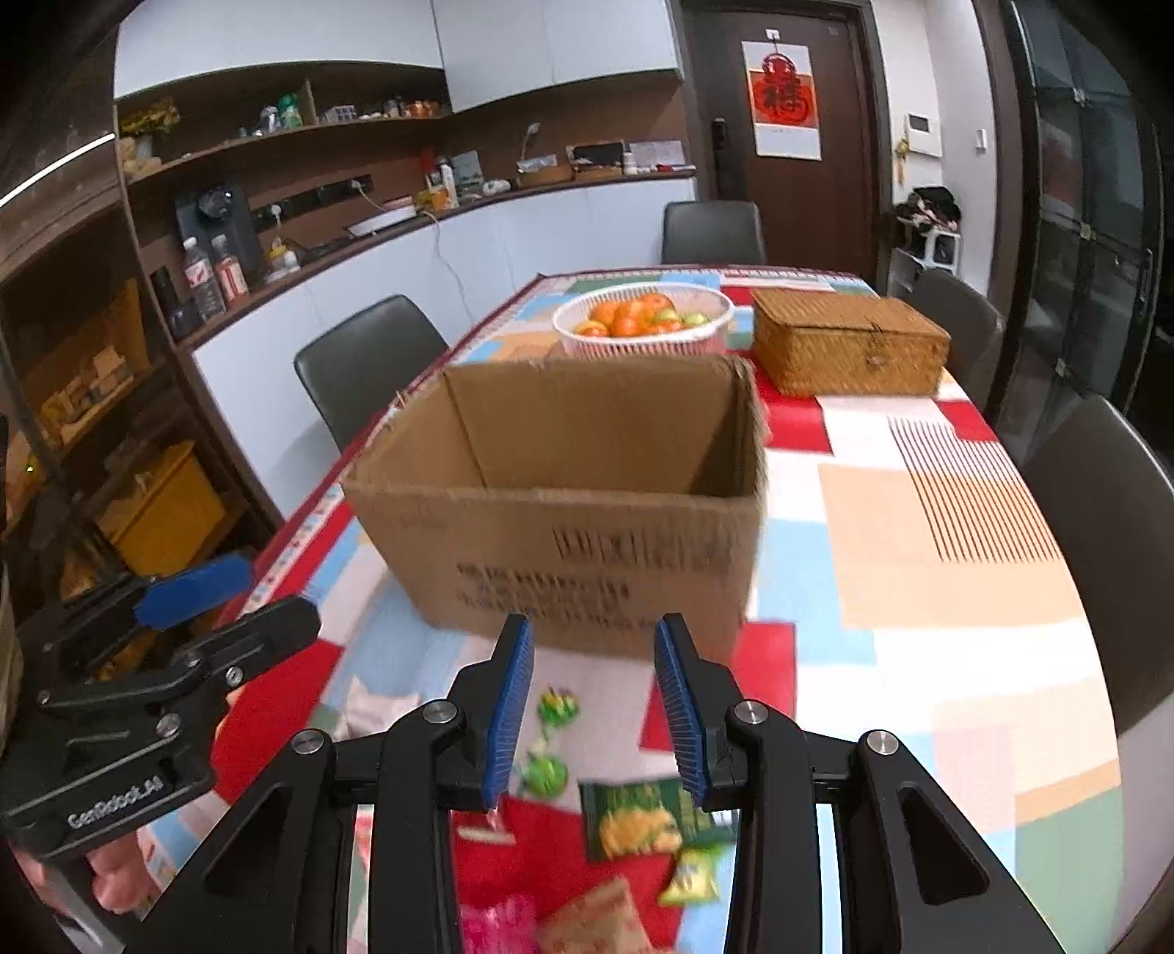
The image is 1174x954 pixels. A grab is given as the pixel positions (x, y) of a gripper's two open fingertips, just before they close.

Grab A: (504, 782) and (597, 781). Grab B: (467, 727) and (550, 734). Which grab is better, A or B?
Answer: A

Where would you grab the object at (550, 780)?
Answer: [[508, 762], [594, 773]]

